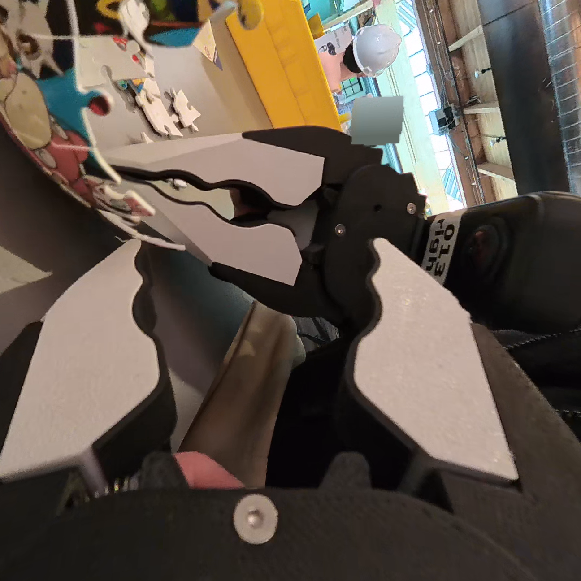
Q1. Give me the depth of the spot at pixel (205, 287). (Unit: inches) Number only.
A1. 8.5

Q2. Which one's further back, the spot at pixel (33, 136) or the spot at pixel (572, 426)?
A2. spot at pixel (572, 426)

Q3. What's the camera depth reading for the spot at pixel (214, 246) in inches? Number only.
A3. 6.0

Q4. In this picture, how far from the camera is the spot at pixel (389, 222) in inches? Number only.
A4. 7.2

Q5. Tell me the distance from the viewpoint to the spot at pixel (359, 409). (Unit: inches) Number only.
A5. 2.8

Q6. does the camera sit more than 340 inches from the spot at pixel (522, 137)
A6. No

